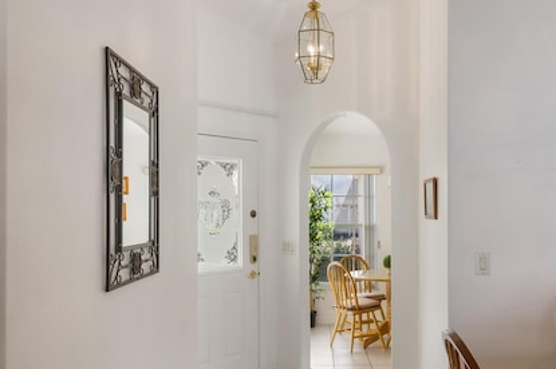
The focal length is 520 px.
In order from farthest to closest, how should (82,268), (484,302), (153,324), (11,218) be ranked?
(484,302)
(153,324)
(82,268)
(11,218)

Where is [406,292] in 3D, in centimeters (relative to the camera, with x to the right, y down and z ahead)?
(91, 76, 361)

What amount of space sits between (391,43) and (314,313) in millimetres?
3889

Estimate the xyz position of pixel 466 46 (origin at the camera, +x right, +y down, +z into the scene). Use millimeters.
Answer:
(990, -724, 2716)

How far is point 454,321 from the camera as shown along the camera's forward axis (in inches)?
103

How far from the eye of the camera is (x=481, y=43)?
271 centimetres

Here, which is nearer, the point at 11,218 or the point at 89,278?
the point at 11,218

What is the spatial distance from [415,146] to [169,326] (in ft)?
6.93

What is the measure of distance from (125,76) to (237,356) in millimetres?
2925

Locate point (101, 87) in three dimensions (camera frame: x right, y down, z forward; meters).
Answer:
(-0.54, -0.30, 1.66)

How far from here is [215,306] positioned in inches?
160

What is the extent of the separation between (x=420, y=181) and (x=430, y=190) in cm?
54

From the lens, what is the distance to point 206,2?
3890 millimetres

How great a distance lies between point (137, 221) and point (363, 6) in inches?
108

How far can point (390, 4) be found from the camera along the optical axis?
12.5ft

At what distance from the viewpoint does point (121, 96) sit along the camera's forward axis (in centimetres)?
180

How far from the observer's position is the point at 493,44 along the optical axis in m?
2.70

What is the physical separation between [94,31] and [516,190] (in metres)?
2.11

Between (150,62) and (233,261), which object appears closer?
(150,62)

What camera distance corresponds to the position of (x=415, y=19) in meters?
3.62

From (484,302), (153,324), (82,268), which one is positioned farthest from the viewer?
(484,302)

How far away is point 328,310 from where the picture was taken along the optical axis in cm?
677

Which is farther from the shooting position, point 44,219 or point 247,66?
point 247,66
